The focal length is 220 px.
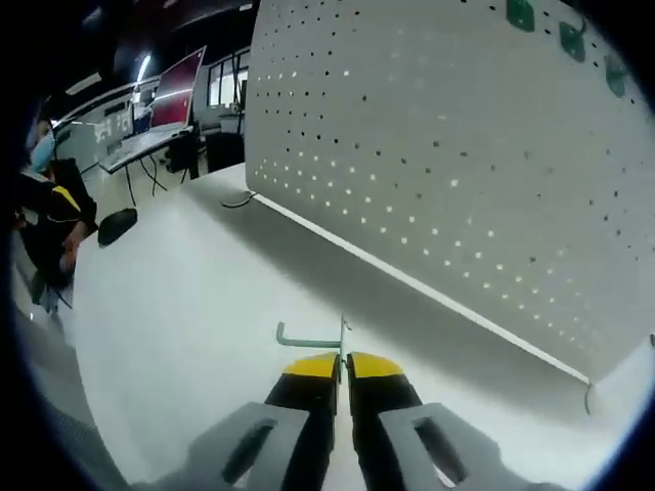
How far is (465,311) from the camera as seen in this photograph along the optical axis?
0.706 ft

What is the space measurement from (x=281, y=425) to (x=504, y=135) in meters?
0.214

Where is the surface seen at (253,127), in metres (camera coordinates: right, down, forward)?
(-0.135, -0.192, 0.276)

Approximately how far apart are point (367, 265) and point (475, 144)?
7.04 inches

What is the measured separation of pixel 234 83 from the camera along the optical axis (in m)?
3.383

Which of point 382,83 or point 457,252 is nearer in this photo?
point 382,83

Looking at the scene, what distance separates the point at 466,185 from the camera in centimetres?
15.7

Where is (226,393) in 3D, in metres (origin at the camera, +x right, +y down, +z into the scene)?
(-0.088, 0.109, 0.123)

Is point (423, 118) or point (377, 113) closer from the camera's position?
point (423, 118)

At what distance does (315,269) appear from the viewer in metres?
0.242

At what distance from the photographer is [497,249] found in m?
0.161

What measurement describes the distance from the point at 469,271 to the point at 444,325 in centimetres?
6.2

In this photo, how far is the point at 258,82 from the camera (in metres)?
0.226

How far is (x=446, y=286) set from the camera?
0.702 ft

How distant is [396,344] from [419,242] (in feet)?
0.338

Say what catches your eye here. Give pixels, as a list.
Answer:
- hook (314, 343)

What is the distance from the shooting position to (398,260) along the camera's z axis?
9.37 inches
